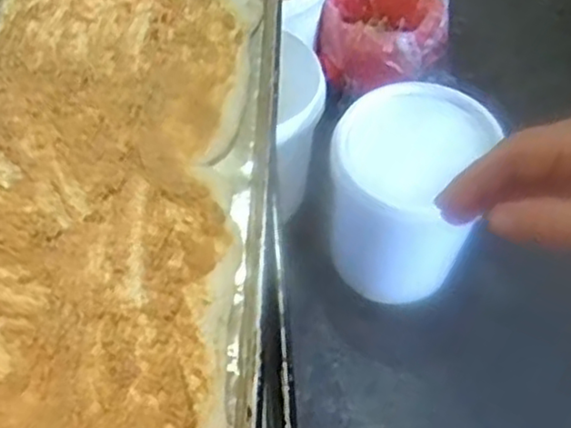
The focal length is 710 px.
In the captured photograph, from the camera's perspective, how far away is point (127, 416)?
0.347 meters

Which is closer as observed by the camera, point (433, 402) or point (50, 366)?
point (50, 366)

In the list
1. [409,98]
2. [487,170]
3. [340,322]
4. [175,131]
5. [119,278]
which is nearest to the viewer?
[487,170]

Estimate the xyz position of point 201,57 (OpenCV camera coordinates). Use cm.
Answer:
(-5.9, -10.9, 49.6)

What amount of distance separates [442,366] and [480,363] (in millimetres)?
77

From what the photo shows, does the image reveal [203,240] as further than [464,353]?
No

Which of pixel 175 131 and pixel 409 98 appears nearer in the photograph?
pixel 175 131

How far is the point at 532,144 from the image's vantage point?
33.8 cm

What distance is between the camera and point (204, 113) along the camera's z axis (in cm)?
46.4

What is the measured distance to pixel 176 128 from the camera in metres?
0.459

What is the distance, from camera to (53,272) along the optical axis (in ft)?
1.281

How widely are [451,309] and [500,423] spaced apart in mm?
240

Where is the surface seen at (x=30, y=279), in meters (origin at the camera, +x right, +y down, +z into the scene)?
(-0.142, 0.036, 0.388)

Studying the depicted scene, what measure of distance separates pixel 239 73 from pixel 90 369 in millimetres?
228

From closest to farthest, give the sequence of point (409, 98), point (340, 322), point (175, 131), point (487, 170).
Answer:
point (487, 170)
point (175, 131)
point (409, 98)
point (340, 322)

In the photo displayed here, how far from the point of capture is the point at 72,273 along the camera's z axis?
39.0 cm

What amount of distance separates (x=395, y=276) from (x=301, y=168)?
30.1 centimetres

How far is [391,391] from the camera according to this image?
1.415m

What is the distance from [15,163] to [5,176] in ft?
0.040

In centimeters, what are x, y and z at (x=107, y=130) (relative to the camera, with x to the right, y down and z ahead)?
(-11.5, -5.4, 45.5)

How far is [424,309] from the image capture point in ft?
4.924

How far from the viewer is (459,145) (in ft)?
4.260

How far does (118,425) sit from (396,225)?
102.3 cm
